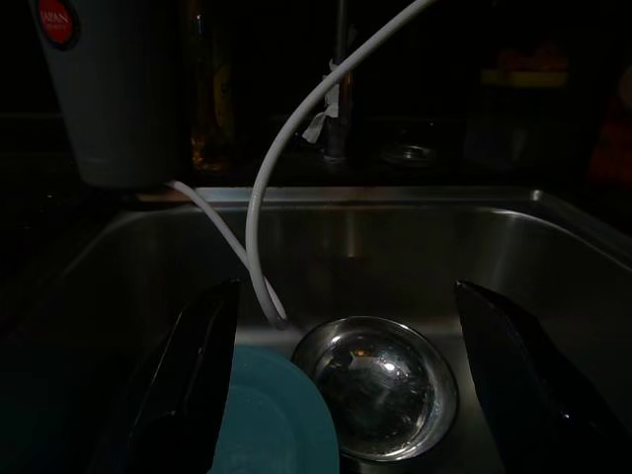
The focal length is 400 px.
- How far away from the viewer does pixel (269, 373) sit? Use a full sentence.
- Measured from the camera, pixel (269, 373) is 15.4 inches away.
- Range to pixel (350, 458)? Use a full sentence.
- The range from the camera to pixel (350, 458) is 14.0 inches.
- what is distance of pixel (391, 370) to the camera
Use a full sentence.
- From the lens, pixel (391, 370) is about 17.0 inches away.
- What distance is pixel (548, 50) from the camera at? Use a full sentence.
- By my estimate, pixel (548, 50) is 19.2 inches from the camera.
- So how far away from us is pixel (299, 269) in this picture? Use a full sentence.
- The distance from the camera to pixel (299, 269) comes out to 19.2 inches.
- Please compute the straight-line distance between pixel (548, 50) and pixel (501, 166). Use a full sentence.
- The real-world distance between pixel (548, 50) and pixel (501, 166) is approximately 5.8 inches.
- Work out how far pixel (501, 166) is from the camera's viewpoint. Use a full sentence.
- The distance between the lens and pixel (501, 166) is 20.6 inches.
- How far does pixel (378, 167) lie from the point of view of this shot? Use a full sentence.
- The distance from the camera to pixel (378, 167) comes out to 20.2 inches.
